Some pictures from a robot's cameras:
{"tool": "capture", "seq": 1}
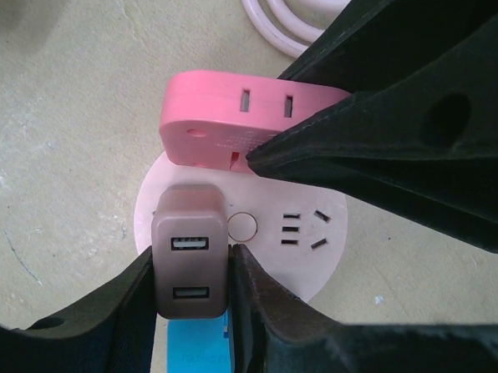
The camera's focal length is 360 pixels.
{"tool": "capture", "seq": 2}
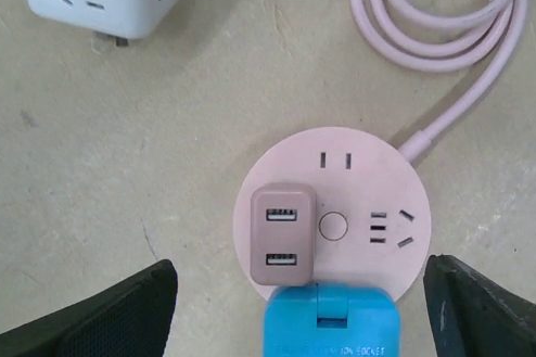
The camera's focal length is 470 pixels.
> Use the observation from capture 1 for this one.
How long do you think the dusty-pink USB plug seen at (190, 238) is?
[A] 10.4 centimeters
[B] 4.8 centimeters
[B] 4.8 centimeters
